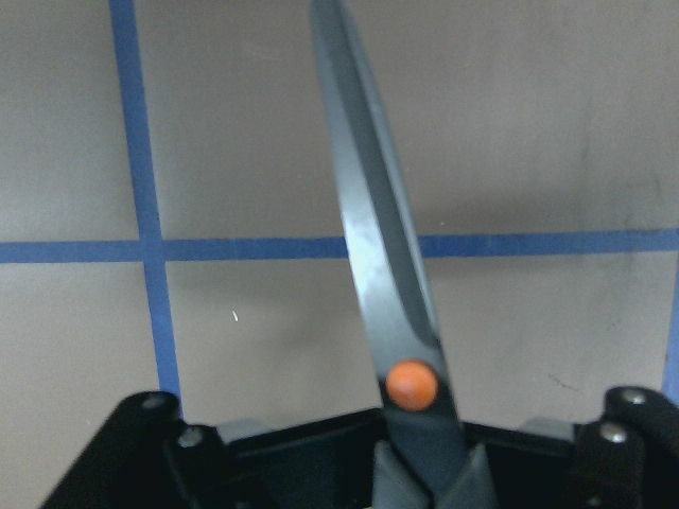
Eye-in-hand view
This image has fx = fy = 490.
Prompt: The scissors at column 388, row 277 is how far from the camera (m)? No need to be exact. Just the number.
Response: 0.12

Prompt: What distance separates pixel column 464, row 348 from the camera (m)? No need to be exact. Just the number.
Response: 0.22

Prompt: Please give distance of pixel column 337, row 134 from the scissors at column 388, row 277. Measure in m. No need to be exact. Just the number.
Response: 0.04

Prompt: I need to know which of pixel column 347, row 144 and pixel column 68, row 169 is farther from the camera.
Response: pixel column 68, row 169

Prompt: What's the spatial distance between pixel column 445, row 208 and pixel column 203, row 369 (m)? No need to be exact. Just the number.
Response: 0.13

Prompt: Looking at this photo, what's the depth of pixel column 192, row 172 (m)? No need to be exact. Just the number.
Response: 0.21

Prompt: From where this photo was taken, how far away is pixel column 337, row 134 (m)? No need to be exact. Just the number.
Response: 0.12

